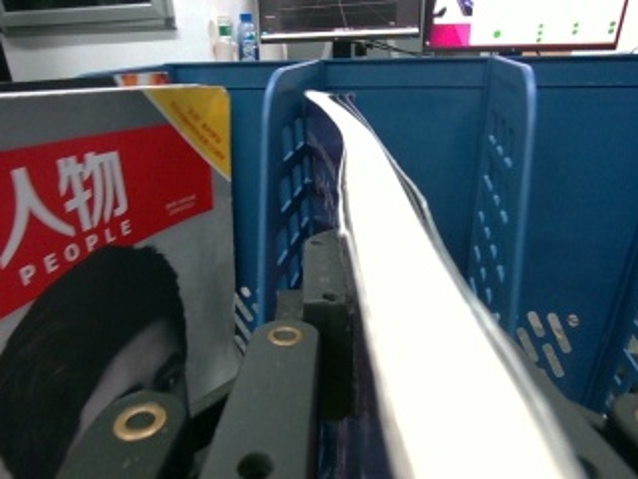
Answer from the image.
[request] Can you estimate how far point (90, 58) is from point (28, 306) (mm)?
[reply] 1512 mm
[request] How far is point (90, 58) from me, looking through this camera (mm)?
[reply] 1377 mm
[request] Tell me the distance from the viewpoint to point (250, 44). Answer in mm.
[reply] 1435 mm
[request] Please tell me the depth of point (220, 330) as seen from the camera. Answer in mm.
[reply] 264 mm
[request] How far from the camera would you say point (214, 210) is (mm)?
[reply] 237 mm
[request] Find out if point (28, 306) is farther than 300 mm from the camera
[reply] no
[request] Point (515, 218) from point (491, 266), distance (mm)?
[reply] 42 mm
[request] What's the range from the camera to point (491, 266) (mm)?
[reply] 173 mm
